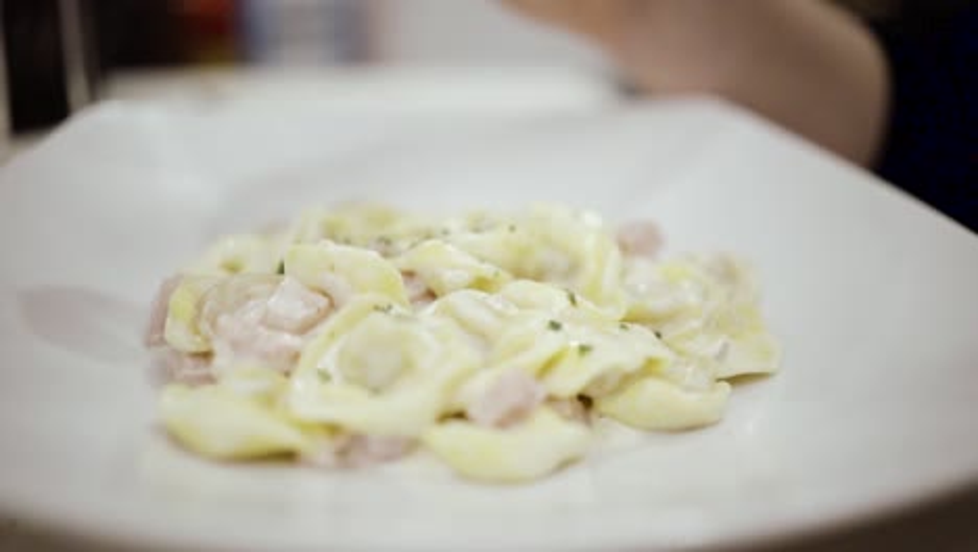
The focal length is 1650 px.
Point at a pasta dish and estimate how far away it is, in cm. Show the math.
Pixel: (448, 337)
Endpoints: (153, 343), (761, 325)
Size in the image = √((761 − 153)² + (343 − 325)²) = 608 px
Physical size ≈ 14.5 cm
Depth = focal length × physical size / size in the image = 1650 × 14.5 / 608 = 39.4 cm
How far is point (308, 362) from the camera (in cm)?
37.7
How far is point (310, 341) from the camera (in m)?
0.386
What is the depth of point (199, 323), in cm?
40.2
